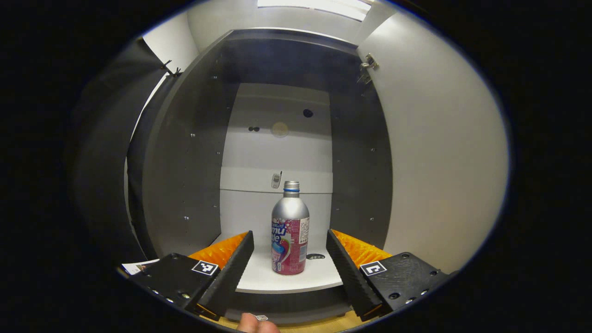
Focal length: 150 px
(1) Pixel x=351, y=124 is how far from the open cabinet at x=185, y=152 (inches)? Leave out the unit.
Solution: 15
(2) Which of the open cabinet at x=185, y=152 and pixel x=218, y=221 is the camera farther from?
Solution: pixel x=218, y=221
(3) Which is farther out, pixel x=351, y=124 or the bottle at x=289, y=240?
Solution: pixel x=351, y=124
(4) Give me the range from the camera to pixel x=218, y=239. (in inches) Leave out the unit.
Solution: 13
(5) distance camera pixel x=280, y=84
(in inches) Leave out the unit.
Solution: 18
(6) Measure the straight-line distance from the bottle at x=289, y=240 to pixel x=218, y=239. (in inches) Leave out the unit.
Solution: 10
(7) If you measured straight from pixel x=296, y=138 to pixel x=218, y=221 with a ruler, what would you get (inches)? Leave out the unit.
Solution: 15
